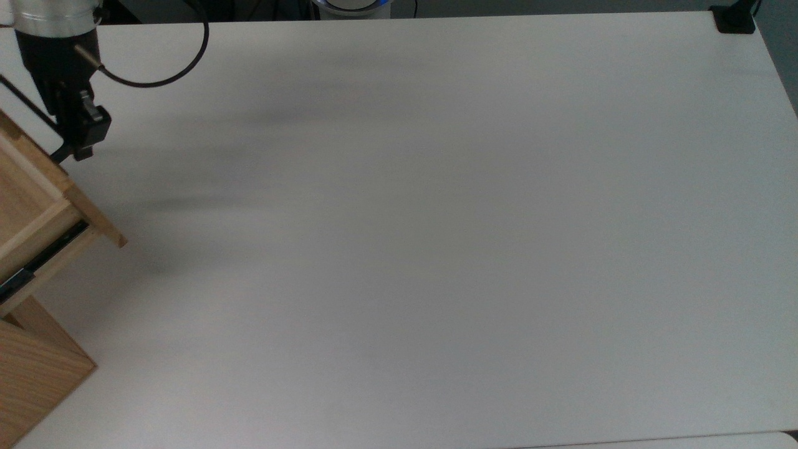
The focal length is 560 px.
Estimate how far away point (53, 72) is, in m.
0.570
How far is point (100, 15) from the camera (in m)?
0.565
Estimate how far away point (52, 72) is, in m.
0.570
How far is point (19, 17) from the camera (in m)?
0.522
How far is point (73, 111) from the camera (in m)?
0.619
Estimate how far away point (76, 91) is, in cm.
59.5
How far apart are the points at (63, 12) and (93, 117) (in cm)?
11.7
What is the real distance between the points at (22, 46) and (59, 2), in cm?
7.8
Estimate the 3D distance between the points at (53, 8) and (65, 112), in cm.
13.6
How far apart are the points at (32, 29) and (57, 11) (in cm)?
3.2
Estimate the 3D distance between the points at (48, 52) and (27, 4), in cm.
5.4
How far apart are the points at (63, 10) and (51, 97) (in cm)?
13.9
